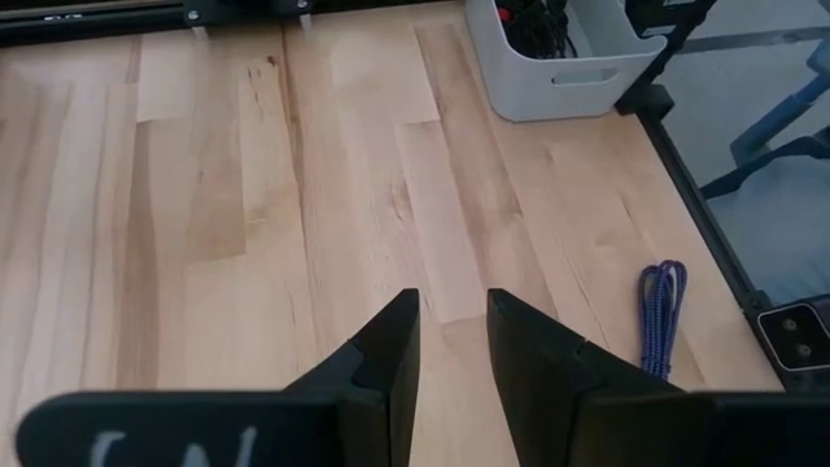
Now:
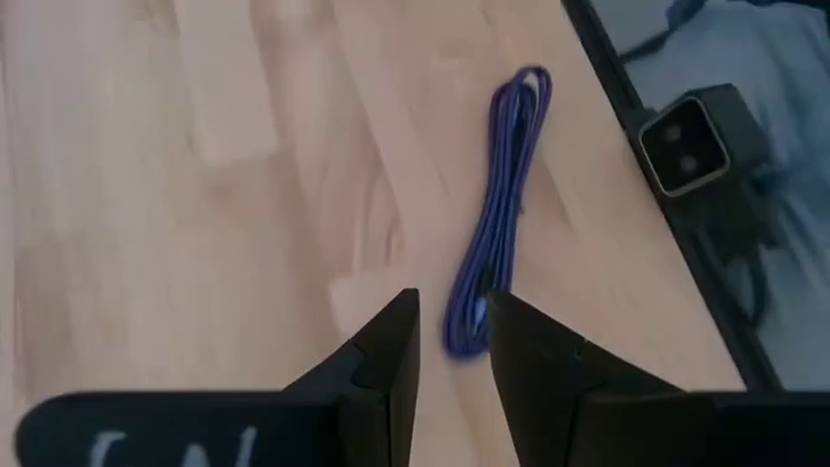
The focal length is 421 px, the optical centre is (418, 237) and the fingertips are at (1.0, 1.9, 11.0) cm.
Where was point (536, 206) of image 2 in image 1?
[678, 368]
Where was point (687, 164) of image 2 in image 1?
[803, 350]
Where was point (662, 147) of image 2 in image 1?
[779, 332]
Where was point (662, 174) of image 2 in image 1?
[779, 352]
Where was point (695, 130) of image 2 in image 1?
[813, 329]
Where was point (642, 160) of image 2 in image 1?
[759, 336]
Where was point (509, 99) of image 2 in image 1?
[656, 285]
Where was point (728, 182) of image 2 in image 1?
out of view
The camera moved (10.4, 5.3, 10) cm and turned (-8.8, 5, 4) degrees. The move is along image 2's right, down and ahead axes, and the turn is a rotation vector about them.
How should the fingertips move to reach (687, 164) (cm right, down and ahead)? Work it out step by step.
Same point in image 1: (803, 350)
Lens distortion: small
Corrected for the turn = (803, 350) rotated by (8.8, -5, -4) degrees = (737, 254)
Shift in y = 254 - 164 = 90 px
Pixels from centre = 254 - 237 = 17 px
Depth = (focal length · move down - pixels from centre · move ahead) / shift = (421 · 5.3 - 17 · 10) / 90 = (2231.3 - 170) / 90 = 2061.3 / 90 = 22.9 cm
Right of the camera ≈ 14.8 cm
Down from the camera ≈ -4.0 cm
Offset = (right, down, depth) - fingertips = (14.8, -4.0, 22.9) - (1.0, 1.9, 11.0) = (13.8, -5.9, 11.9) cm
Is that point where the fingertips would close? no
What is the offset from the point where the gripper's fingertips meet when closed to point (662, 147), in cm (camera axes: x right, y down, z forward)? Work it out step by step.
Same point in image 1: (779, 332)
Lens distortion: small
Corrected for the turn = (779, 332) rotated by (8.8, -5, -4) degrees = (717, 240)
Shift in y = 240 - 147 = 93 px
Pixels from centre = 240 - 237 = 3 px
Depth = (focal length · move down - pixels from centre · move ahead) / shift = (421 · 5.3 - 3 · 10) / 93 = (2231.3 - 30) / 93 = 2201.3 / 93 = 23.7 cm
Right of the camera ≈ 13.9 cm
Down from the camera ≈ -5.1 cm
Offset = (right, down, depth) - fingertips = (13.9, -5.1, 23.7) - (1.0, 1.9, 11.0) = (12.9, -7.0, 12.7) cm
Is that point where the fingertips would close? no
